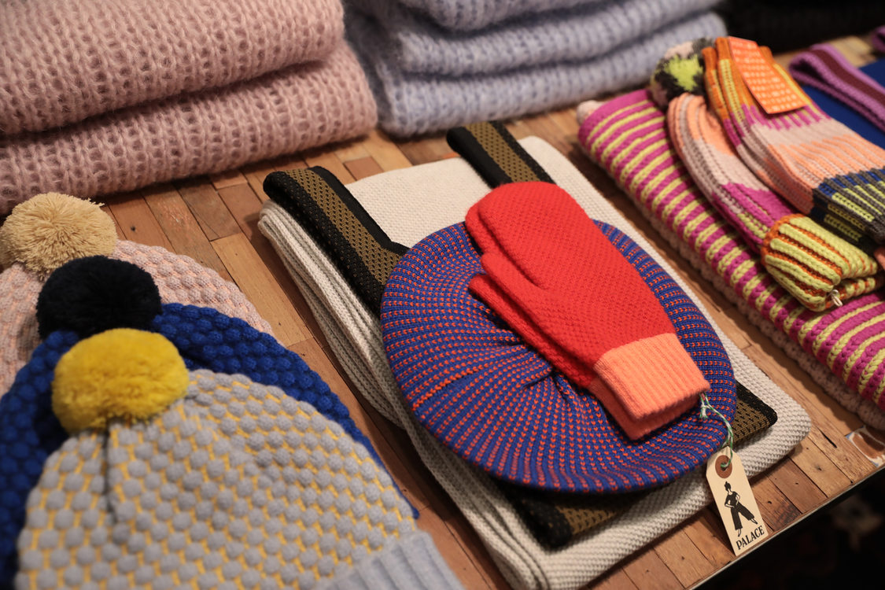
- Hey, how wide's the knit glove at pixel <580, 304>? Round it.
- 9 cm.
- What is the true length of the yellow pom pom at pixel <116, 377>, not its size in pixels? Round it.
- 8 cm.
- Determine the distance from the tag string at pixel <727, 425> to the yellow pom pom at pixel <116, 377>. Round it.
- 42 cm.
